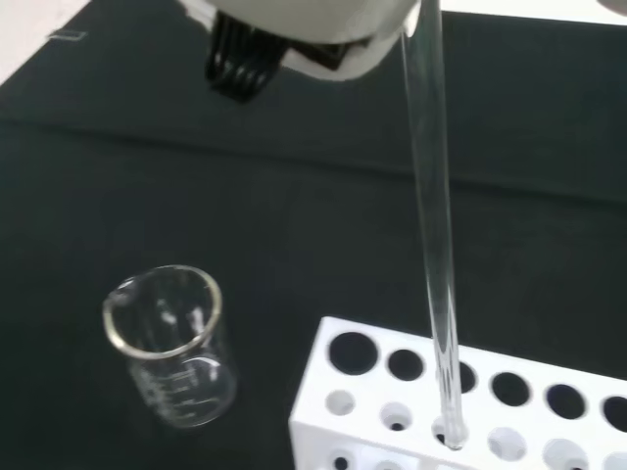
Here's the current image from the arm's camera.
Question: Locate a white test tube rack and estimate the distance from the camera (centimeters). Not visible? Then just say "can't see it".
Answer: x=482, y=414, 32 cm

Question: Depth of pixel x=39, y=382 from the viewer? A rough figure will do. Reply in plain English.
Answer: Pixel x=39, y=382 lies at roughly 45 cm from the camera.

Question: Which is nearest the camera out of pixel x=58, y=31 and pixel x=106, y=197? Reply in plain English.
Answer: In the comparison between pixel x=58, y=31 and pixel x=106, y=197, the closer to the camera is pixel x=106, y=197.

